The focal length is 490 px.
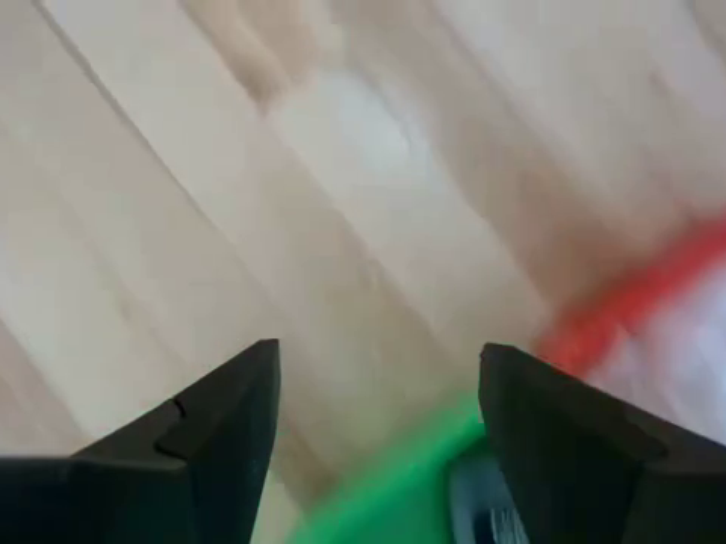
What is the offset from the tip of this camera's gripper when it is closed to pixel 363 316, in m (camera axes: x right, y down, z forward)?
(-0.004, -0.001, 0.089)

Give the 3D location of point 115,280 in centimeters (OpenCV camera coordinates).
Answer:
(-10.1, 0.3, 19.5)

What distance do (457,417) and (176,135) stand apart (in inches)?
6.34

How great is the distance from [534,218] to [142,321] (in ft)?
0.537

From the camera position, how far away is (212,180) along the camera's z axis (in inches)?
7.66

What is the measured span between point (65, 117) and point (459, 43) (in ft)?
0.527

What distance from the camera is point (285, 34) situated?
19.3cm

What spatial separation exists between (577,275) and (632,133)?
0.060m

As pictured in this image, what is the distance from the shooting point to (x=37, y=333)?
194 millimetres

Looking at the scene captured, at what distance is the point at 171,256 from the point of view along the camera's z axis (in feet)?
0.640

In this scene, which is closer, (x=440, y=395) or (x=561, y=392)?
(x=561, y=392)

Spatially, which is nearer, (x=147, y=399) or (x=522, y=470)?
(x=522, y=470)

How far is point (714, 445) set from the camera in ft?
0.213

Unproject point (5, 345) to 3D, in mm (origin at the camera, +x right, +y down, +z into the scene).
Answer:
(-149, 31, 194)

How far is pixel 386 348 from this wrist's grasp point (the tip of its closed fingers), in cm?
9.1

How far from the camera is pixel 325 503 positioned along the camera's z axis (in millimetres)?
201

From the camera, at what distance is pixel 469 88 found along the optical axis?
19.7 centimetres

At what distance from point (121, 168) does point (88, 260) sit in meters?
0.040

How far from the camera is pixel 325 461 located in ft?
0.658

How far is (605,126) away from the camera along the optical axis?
19.9cm

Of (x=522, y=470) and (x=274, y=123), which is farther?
(x=274, y=123)

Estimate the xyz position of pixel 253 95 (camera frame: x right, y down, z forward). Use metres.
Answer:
(-0.044, -0.070, 0.194)

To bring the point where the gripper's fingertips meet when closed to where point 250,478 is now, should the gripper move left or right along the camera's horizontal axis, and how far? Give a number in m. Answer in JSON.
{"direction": "left", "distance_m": 0.023}

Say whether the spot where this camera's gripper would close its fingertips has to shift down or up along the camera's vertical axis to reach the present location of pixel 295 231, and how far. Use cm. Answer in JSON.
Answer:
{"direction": "up", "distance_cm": 3.5}
